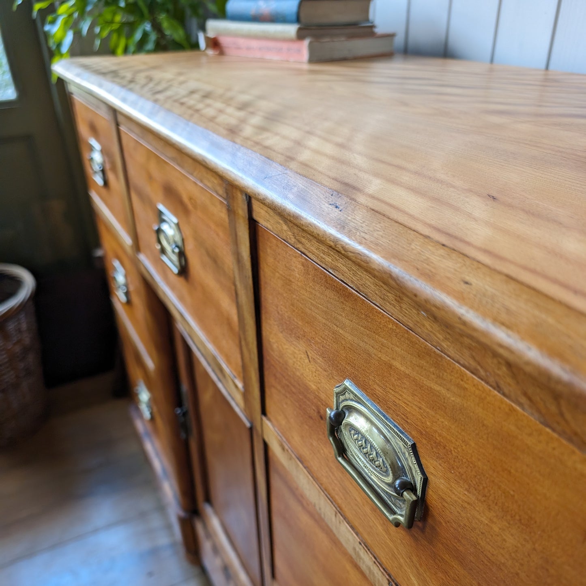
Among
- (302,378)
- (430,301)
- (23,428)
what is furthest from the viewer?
(23,428)

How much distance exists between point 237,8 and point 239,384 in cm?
63

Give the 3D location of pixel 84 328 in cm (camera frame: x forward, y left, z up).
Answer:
(156, 63, -11)

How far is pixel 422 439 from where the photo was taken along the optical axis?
0.92 feet

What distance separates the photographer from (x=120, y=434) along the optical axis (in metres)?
1.42

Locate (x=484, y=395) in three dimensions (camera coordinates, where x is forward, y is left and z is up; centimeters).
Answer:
(22, -8, -4)

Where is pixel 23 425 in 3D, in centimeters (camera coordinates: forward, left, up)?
(137, 72, -35)

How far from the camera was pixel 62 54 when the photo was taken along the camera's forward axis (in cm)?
114

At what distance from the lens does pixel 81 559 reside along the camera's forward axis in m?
1.10

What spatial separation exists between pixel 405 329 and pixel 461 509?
10cm

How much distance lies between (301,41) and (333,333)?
22.5 inches

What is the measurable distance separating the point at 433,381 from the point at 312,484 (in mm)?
215

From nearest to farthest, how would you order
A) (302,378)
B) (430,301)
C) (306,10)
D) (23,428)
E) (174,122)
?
(430,301)
(302,378)
(174,122)
(306,10)
(23,428)

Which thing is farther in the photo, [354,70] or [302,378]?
[354,70]

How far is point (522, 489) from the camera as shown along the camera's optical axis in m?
0.22

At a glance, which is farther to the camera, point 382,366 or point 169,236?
point 169,236

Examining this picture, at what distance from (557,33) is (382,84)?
248 millimetres

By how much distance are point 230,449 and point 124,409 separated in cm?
93

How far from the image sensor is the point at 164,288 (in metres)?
0.71

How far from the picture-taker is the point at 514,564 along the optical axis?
0.24 m

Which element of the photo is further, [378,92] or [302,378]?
[378,92]

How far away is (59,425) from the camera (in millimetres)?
1451

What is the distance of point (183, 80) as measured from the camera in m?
0.64
